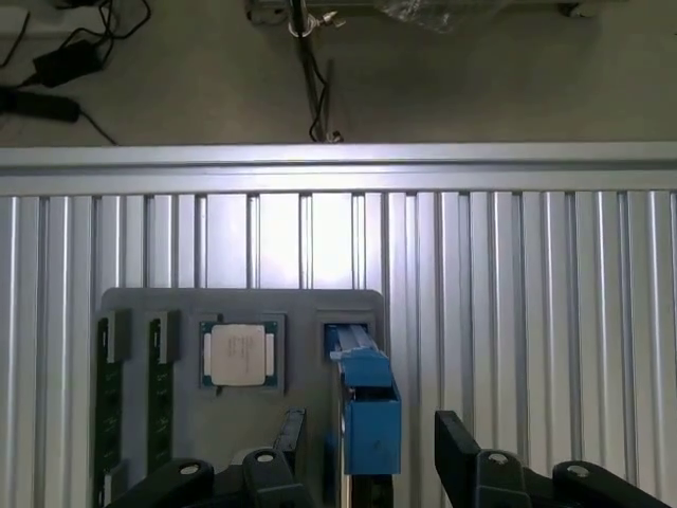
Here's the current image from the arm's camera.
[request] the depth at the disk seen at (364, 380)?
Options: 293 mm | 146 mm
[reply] 146 mm
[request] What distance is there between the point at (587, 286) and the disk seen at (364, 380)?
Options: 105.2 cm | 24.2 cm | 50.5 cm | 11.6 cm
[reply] 24.2 cm
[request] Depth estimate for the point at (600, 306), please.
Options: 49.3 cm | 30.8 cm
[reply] 30.8 cm
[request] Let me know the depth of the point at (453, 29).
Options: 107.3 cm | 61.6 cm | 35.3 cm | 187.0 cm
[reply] 107.3 cm
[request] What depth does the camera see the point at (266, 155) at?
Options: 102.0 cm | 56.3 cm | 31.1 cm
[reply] 31.1 cm
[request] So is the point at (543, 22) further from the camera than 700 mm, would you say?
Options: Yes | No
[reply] Yes
